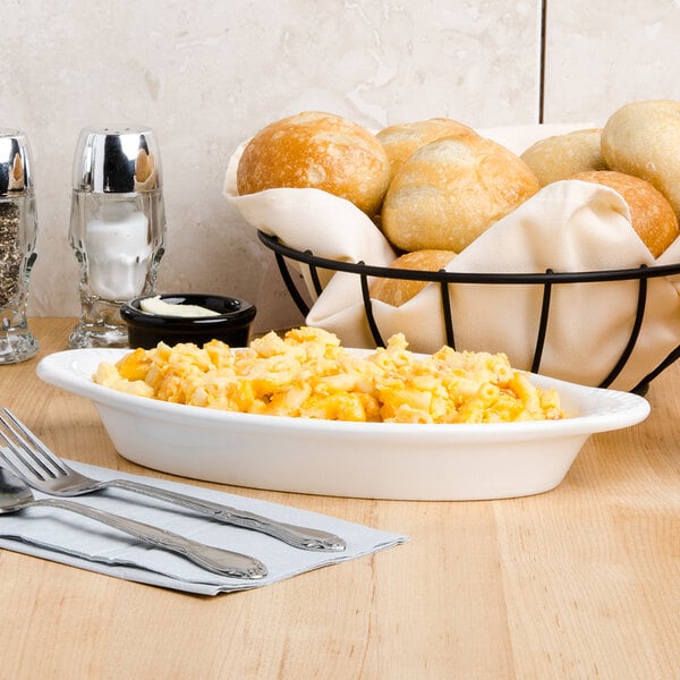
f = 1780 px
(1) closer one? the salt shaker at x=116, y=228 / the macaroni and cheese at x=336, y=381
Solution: The macaroni and cheese.
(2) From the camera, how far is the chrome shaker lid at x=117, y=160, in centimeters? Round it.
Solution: 90 centimeters.
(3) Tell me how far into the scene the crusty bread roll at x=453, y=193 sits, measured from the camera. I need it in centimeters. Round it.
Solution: 80 centimeters.
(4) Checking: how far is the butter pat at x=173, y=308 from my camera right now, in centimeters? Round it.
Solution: 82 centimeters.
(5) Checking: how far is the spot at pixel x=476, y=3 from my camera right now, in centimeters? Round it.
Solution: 98 centimeters.
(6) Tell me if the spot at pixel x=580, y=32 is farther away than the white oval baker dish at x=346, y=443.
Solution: Yes.
